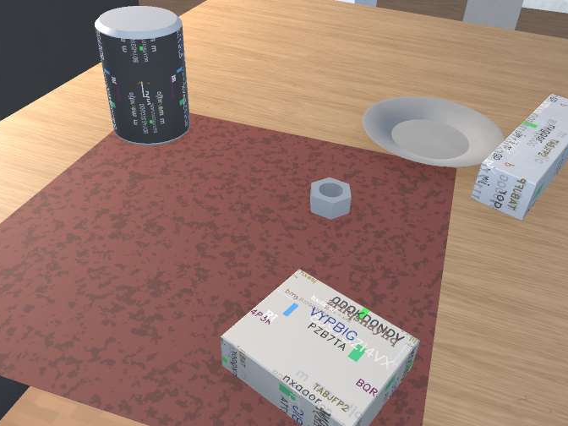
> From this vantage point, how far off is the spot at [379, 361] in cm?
29.4
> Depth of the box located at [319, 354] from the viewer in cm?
29.7
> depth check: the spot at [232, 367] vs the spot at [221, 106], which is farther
spot at [221, 106]
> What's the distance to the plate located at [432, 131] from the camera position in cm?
55.1
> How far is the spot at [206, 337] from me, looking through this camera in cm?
33.9
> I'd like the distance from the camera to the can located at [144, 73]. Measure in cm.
46.5
